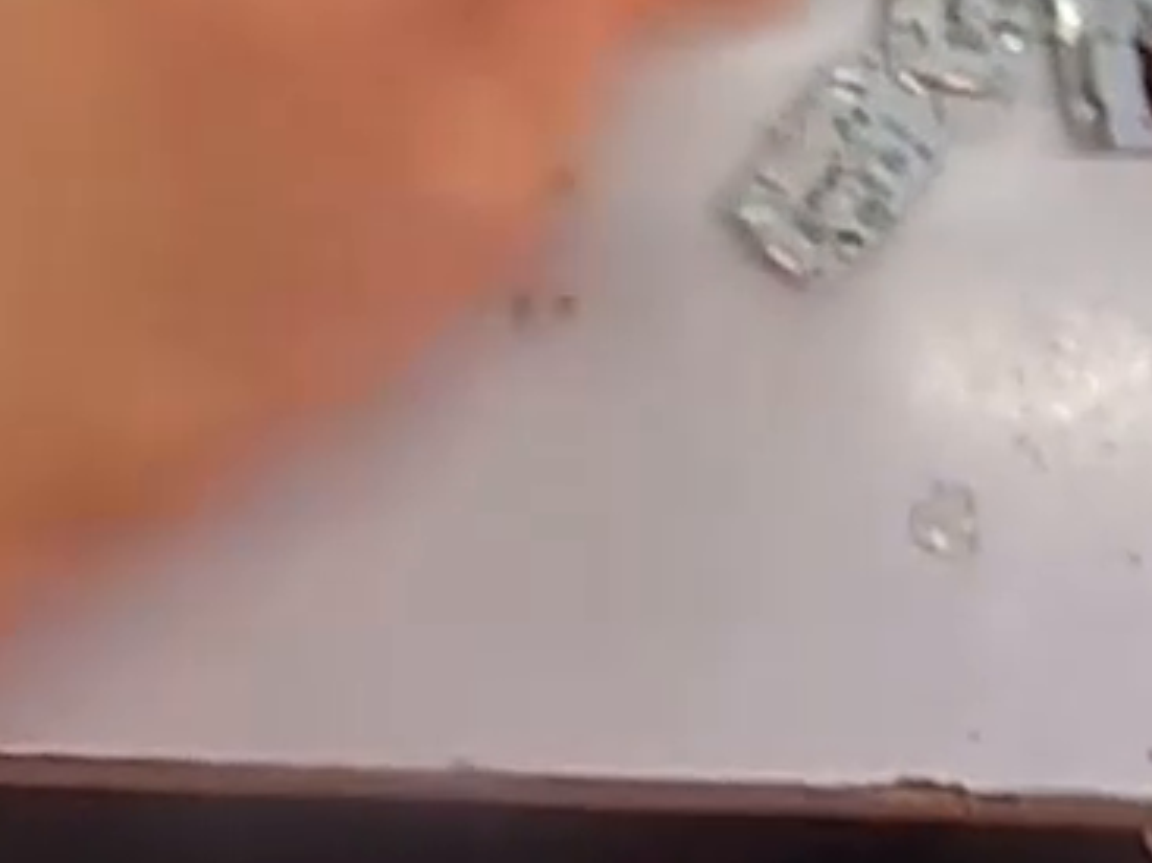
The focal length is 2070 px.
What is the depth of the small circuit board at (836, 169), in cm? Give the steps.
Edge pixels: (918, 86), (760, 262)
Physical size ≈ 3.0 cm
Size in the image = √((918 - 760)² + (262 - 86)²) = 237 px
Depth = focal length × physical size / size in the image = 2070 × 3.0 / 237 = 26.2 cm
